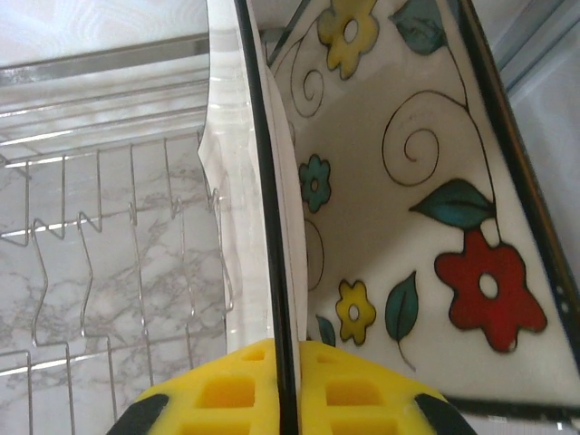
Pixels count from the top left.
Between the surface at x=123, y=104 and the surface at x=20, y=210, the distance is 147 millimeters.
Measured from the camera, the surface at x=15, y=176 is 332 millimeters away.
A string stretched from the surface at x=509, y=160 to the surface at x=321, y=297 would measure 136 millimeters.
A string stretched from the surface at x=15, y=176 to the surface at x=524, y=275 would measure 403 millimeters.
The offset in depth of the surface at x=120, y=413 relative to the surface at x=509, y=160 is 181 millimeters.
The distance from the camera to the surface at x=123, y=104 comes out to 286 millimeters.
